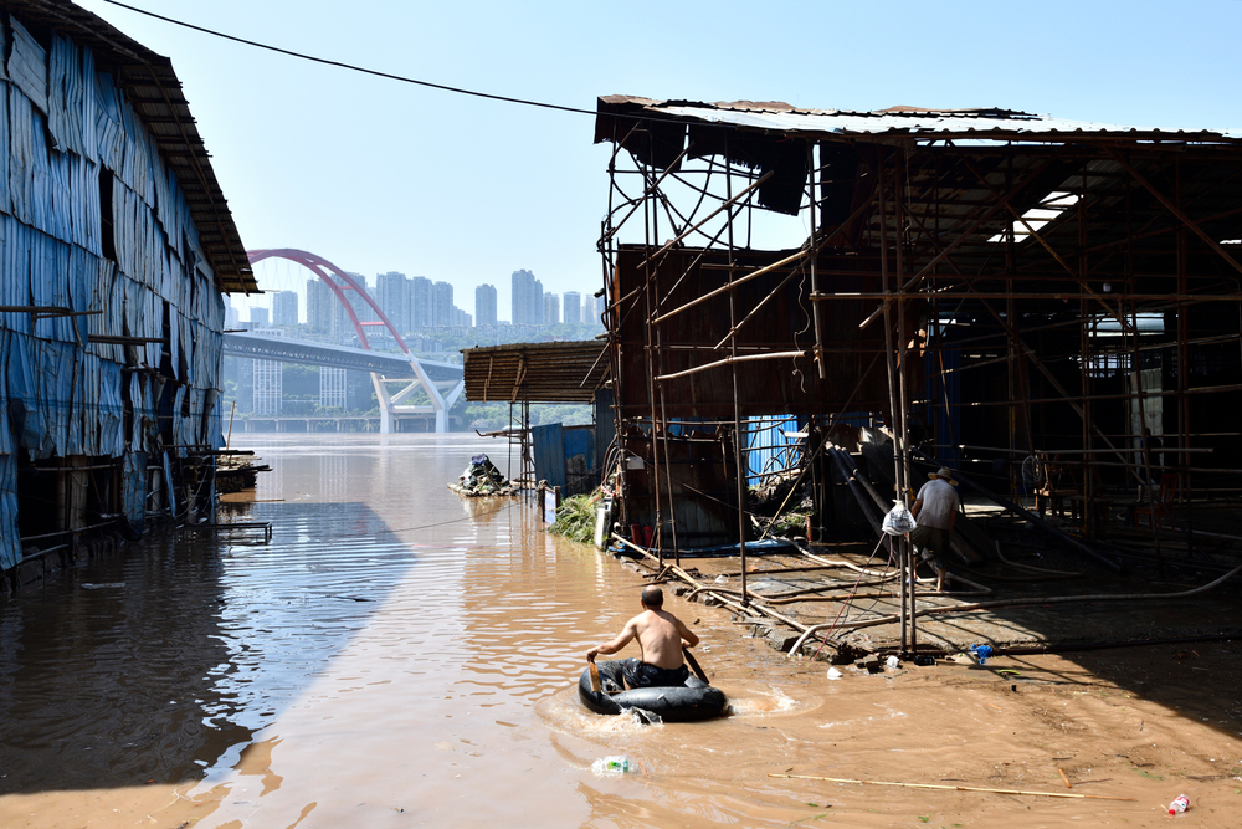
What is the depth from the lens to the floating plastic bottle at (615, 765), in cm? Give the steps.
Edge pixels: (591, 768), (638, 765)
Physical size across the line of sight: about 32.7 cm
Size in pixels = sqrt((638 - 591)^2 + (768 - 765)^2) = 47 px
Focal length: about 830 px
Distance from the camera = focal length * physical size / size in pixels = 830 * 32.7 / 47 = 577.5 cm
